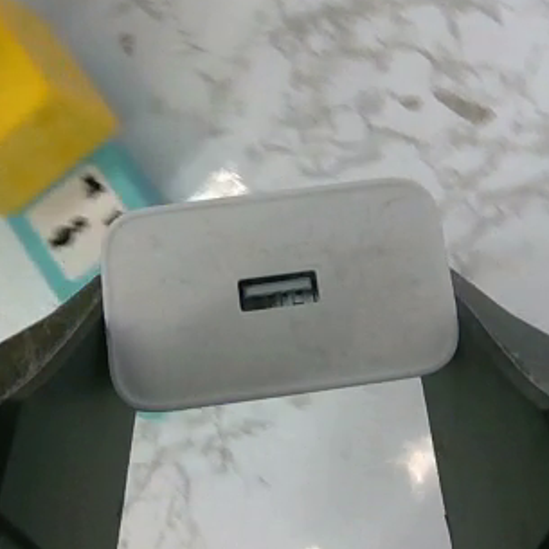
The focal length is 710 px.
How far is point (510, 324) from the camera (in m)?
0.10
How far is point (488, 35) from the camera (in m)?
0.30
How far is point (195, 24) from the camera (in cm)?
31.1
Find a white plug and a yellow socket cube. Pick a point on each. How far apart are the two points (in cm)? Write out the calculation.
White plug: pixel (305, 290), depth ≈ 11.1 cm
Yellow socket cube: pixel (29, 116), depth ≈ 21.6 cm
Offset across the image ≈ 9.0 cm
Depth offset = 21.6 − 11.1 = 10.5 cm
Total distance = √(offset across the image² + depth offset²) = √(9.0² + 10.5²) = 13.8 cm
